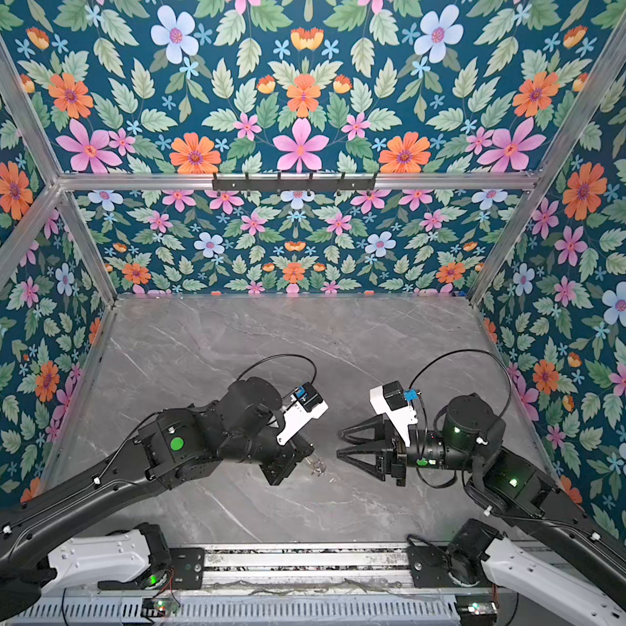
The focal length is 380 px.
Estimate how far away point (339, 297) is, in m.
1.245
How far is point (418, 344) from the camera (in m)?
1.116
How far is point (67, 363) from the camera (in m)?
1.045
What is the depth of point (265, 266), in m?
1.181
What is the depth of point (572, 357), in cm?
88.3
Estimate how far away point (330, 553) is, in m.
0.781
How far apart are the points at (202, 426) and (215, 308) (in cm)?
74.1
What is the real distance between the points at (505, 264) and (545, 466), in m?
0.563
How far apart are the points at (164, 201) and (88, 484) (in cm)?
78.4
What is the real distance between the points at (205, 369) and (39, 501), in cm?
65.6
